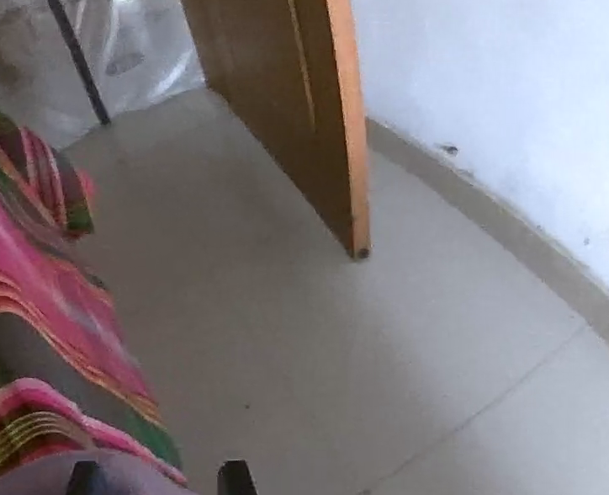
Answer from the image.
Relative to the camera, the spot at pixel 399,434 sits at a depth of 0.85m.
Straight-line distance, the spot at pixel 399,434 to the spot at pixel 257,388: 0.28m.
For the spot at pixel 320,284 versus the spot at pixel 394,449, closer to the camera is the spot at pixel 394,449.
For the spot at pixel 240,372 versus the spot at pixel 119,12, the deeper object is the spot at pixel 119,12.
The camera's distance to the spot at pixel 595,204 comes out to 0.90m.
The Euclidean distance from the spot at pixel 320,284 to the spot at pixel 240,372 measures 0.26m.
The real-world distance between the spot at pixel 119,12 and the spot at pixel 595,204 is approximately 1.48m.
